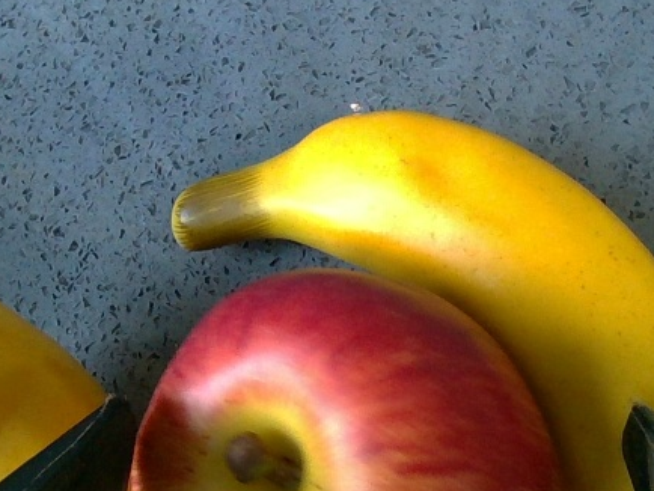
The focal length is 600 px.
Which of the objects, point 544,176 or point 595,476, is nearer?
point 595,476

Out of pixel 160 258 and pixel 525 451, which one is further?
pixel 160 258

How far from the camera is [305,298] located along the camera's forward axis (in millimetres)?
92

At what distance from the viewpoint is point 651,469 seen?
8.9cm

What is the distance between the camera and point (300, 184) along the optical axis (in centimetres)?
14.2

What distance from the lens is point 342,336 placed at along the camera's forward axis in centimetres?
8.6

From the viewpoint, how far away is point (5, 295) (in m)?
0.171

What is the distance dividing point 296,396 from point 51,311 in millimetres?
111

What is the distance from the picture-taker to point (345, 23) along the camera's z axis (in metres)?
0.188

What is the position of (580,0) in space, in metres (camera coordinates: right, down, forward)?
(0.074, -0.071, 0.181)

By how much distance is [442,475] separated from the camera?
76 millimetres

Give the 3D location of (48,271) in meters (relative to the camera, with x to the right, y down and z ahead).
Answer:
(-0.080, 0.008, 0.172)

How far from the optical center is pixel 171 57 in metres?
0.192

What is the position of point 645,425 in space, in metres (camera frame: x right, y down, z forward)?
(0.050, 0.028, 0.093)

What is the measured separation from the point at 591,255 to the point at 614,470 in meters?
0.040

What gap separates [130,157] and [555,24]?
130mm

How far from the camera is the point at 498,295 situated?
0.393 ft

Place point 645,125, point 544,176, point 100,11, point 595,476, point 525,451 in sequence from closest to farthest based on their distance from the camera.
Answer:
point 525,451, point 595,476, point 544,176, point 645,125, point 100,11

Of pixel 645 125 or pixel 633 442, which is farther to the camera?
pixel 645 125

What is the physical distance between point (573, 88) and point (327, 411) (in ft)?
0.432

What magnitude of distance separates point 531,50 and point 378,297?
0.385ft

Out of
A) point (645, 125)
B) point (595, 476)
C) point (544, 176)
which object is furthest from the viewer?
point (645, 125)

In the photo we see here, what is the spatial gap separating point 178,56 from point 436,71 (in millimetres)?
80
